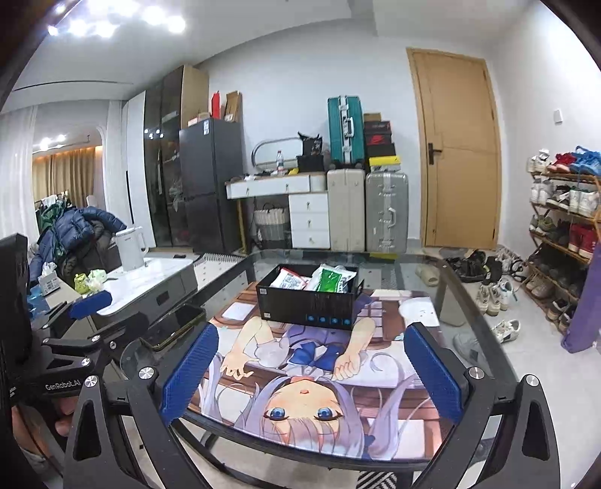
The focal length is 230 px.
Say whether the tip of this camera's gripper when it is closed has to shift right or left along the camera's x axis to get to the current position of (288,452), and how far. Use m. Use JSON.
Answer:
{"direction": "left", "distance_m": 0.026}

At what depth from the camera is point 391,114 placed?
1837mm

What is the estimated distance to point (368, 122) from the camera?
1.699 m

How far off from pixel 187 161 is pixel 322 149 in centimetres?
142.6

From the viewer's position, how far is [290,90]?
199.3cm

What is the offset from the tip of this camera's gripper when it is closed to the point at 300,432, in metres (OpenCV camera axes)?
(-0.014, 0.156, 0.078)

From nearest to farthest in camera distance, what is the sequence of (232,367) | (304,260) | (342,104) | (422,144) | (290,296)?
(232,367) → (290,296) → (304,260) → (342,104) → (422,144)

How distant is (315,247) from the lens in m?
2.049

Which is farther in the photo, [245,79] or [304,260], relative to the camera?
[245,79]

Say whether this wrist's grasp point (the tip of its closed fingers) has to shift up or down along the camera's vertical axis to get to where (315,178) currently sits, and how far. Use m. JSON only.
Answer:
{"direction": "up", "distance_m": 0.718}

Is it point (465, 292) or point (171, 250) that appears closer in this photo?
point (465, 292)

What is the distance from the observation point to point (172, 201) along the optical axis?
2357 mm

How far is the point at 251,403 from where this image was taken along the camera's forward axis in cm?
24.7

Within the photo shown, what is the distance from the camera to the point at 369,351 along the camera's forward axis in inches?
13.10

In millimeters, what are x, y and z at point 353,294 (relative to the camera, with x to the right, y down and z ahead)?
(68, 55, 367)

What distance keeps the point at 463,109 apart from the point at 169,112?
3.297 metres

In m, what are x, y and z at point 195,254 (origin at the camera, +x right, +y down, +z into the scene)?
(-1.335, -0.074, 2.422)

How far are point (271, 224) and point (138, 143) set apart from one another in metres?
2.355

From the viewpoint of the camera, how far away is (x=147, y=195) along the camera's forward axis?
2443 mm

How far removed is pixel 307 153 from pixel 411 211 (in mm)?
1170

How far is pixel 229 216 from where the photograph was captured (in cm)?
223.6

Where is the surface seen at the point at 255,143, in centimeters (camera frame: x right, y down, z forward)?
(-62.8, -131.8, 230.2)

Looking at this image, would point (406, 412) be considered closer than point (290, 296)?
Yes

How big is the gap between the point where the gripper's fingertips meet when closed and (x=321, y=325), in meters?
0.285

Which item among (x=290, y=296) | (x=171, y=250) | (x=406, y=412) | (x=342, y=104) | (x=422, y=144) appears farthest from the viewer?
(x=171, y=250)

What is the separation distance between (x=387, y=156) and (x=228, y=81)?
2200 mm

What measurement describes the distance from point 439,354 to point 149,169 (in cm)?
334.7
